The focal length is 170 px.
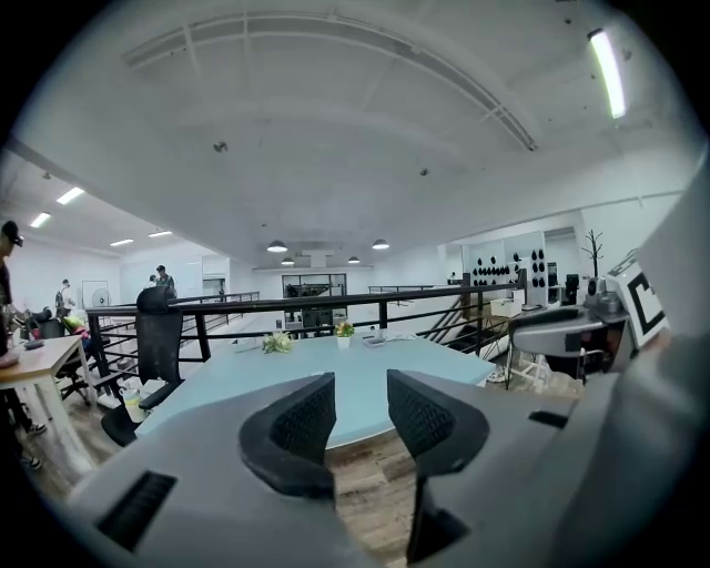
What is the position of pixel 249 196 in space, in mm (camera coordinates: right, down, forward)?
(-2513, -2087, 3183)

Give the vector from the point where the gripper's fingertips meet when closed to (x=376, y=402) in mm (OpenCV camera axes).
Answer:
(45, 277, 316)

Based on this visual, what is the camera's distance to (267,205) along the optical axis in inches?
146.75

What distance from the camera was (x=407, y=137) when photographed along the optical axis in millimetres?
2152

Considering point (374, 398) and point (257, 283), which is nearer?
point (374, 398)

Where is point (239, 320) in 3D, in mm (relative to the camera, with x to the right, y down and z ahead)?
(-3825, 1052, 4672)

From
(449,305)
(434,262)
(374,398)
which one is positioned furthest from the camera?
(434,262)

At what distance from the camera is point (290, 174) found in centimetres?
291.6

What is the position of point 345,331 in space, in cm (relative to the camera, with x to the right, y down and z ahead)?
(-6.7, 23.2, 86.7)

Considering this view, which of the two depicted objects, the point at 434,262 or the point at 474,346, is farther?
the point at 434,262

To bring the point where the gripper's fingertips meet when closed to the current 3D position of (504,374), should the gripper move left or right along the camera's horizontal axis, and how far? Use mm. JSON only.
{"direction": "right", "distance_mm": 1651}

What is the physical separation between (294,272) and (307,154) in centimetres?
508.6

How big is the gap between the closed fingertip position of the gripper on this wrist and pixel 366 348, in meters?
0.79

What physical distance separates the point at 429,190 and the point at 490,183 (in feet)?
4.63

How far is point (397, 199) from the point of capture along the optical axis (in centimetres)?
403.8

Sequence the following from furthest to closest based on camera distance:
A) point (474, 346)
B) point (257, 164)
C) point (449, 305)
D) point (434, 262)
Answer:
point (434, 262) → point (449, 305) → point (257, 164) → point (474, 346)

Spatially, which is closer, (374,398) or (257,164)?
(374,398)

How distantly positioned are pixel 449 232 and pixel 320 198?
3.35 metres

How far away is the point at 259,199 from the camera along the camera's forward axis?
11.067 feet

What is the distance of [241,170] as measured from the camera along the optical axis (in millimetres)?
2374

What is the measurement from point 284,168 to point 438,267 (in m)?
4.62

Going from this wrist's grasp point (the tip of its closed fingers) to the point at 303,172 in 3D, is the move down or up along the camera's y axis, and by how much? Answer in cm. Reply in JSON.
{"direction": "up", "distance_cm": 240.8}

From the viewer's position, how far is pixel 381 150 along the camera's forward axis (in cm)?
250.8

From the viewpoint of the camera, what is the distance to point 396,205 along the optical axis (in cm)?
431.7

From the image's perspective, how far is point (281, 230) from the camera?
495.0cm

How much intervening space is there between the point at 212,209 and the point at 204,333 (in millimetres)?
3268

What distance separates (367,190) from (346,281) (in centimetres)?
428.5
